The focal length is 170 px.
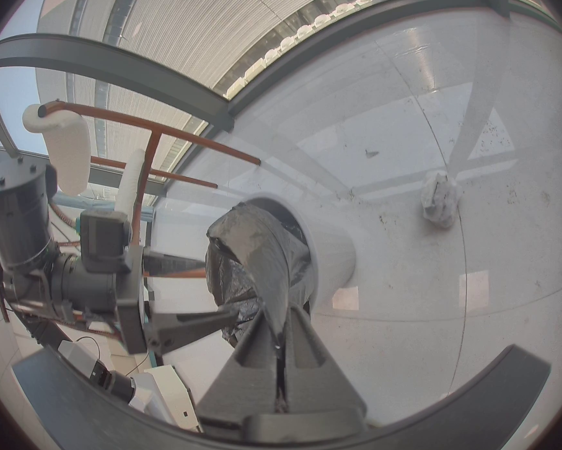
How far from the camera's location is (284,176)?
1.635 ft

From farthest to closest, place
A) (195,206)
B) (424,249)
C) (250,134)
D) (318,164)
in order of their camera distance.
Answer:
(195,206)
(250,134)
(318,164)
(424,249)

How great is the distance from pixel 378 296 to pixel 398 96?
1.505ft

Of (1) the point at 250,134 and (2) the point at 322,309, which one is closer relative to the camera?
(2) the point at 322,309

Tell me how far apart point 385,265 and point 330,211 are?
0.593ft

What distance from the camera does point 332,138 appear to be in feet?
1.288

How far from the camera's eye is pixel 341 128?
1.227ft

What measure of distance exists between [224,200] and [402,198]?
0.677 metres

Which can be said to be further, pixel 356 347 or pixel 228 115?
pixel 228 115

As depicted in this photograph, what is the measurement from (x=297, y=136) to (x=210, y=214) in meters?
0.587

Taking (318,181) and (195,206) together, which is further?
(195,206)

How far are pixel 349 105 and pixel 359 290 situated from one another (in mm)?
467

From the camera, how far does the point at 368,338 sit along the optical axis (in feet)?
1.078

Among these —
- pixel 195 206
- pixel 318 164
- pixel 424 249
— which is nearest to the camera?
pixel 424 249

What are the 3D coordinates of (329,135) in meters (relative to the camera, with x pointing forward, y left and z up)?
(0.400, -0.128, 0.237)

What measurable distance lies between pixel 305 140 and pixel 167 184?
5.659 ft

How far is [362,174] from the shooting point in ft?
1.152

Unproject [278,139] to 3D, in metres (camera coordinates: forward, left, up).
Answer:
(0.530, 0.010, 0.291)

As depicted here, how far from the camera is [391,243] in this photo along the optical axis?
31.9cm

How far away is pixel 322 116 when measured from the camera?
414mm

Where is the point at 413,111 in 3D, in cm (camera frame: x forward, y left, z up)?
(25.1, -28.4, 23.9)

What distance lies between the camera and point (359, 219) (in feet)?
1.189

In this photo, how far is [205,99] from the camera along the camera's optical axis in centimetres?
62.8
